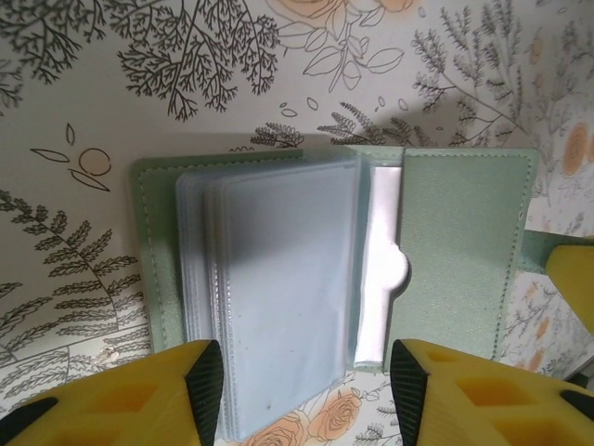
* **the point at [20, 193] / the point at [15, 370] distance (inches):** 1.9
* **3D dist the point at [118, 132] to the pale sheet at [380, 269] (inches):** 4.3
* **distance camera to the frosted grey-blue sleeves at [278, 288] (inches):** 4.8
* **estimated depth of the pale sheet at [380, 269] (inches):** 6.0
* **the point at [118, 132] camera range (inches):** 3.8
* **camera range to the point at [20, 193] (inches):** 3.4
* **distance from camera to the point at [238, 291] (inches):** 4.4
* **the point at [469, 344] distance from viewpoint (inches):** 6.3
